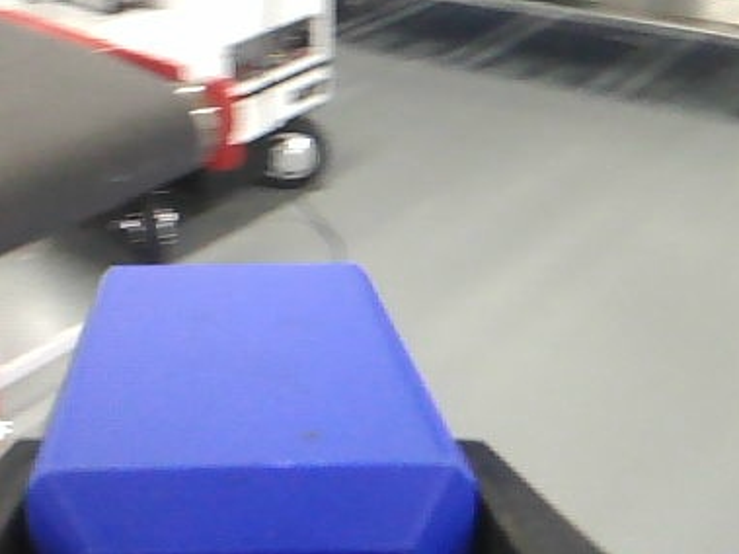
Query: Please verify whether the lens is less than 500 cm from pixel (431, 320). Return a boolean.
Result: True
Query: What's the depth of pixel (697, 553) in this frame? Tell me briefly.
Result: Pixel (697, 553) has a depth from the camera of 145.8 cm.
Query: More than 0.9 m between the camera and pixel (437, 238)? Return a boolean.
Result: True
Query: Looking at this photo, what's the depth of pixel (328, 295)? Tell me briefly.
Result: Looking through the camera, pixel (328, 295) is about 14.9 cm away.
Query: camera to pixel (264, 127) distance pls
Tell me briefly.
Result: Seen from the camera, pixel (264, 127) lies at a depth of 226.5 cm.
